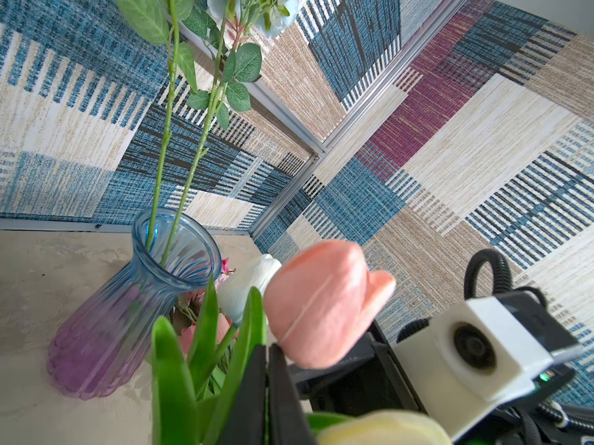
[request] In the gripper's frame, what is the left/right and up/down move toward the stem located at [176, 30]? Round it. Write numbers in words.
[reply] left: eight centimetres, then up: thirteen centimetres
[request] Going 39 centimetres along the direction the fingers point: short of the stem located at [176, 30] still? Yes or no?
[reply] no
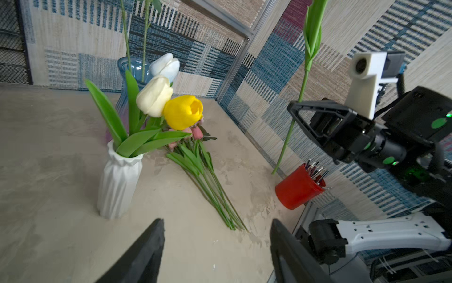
[request] Going 20 centimetres along the direction the fingers point: short of the pink tulip located at [198, 135] still? Yes or no?
[reply] yes
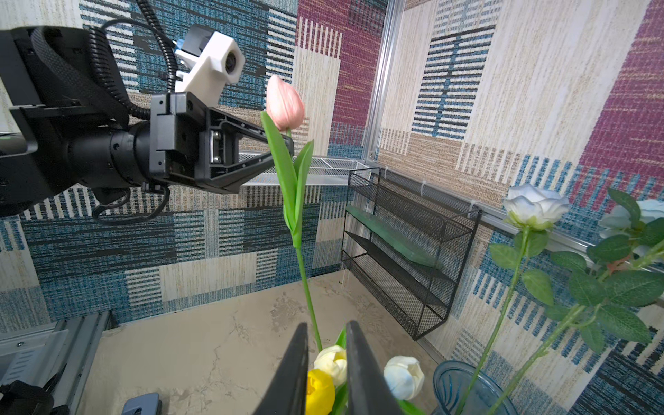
[request] Going 2.7 centimetres along the direction the fingers point: short of the yellow tulip located at [319, 381] still? Yes or no?
[reply] yes
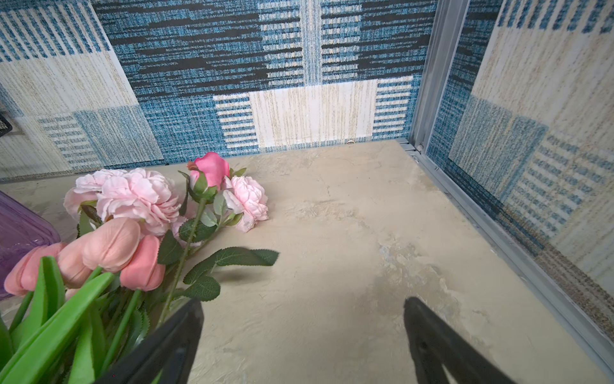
[request] Going 3 centimetres along the direction the fingers point: short of the small pink tulip located at [75, 272] still? Yes or no?
[reply] yes
